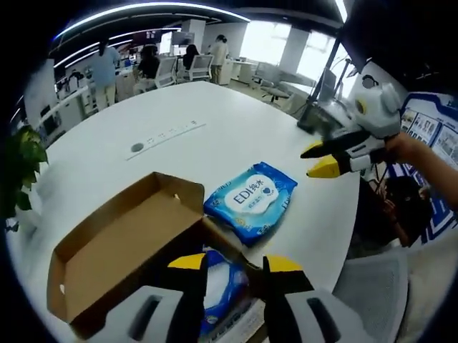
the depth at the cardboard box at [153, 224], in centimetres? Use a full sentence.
The z-distance from the camera to the cardboard box at [153, 224] is 18.3 centimetres.
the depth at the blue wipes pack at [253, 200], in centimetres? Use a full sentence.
The z-distance from the camera to the blue wipes pack at [253, 200] is 26.3 centimetres.
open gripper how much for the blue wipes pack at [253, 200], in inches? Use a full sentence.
Side to side, the width of the blue wipes pack at [253, 200] is about 4.5 inches.
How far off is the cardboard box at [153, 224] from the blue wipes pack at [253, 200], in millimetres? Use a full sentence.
Measured in 3D, the distance from the blue wipes pack at [253, 200] to the cardboard box at [153, 224] is 169 millimetres.
